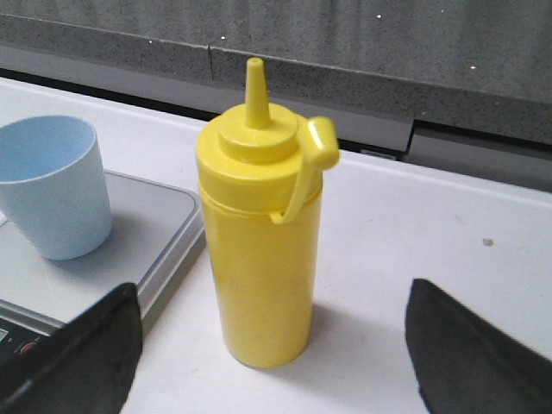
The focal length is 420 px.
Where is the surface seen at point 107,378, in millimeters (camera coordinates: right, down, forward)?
(-36, 39, 92)

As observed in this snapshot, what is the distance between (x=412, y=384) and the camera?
27.6cm

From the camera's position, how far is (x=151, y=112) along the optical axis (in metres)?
0.543

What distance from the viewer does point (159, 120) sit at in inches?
20.79

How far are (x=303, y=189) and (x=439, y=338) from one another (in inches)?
2.57

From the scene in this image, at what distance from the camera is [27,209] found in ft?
0.862

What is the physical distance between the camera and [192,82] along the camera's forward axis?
0.509 meters

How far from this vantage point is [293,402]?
267 mm

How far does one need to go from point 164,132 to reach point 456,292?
0.358m

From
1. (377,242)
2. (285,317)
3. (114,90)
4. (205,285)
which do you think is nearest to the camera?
(285,317)

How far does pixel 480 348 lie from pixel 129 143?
0.467 m

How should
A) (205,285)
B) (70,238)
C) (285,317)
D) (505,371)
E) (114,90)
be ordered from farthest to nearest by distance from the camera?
(114,90), (205,285), (70,238), (285,317), (505,371)

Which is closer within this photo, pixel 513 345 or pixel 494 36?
pixel 513 345

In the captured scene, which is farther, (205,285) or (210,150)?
(205,285)

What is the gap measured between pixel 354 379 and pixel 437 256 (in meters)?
0.136

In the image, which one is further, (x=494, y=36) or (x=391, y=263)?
(x=494, y=36)

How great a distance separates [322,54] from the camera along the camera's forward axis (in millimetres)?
441

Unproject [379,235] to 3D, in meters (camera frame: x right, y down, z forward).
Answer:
(0.095, 0.034, 0.378)

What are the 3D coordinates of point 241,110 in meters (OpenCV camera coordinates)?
(-0.015, -0.041, 0.200)

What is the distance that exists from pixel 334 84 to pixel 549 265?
9.77 inches

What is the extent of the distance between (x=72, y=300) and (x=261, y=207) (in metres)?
0.175

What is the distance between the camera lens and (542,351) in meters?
0.294

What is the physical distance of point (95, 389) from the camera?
0.087 metres
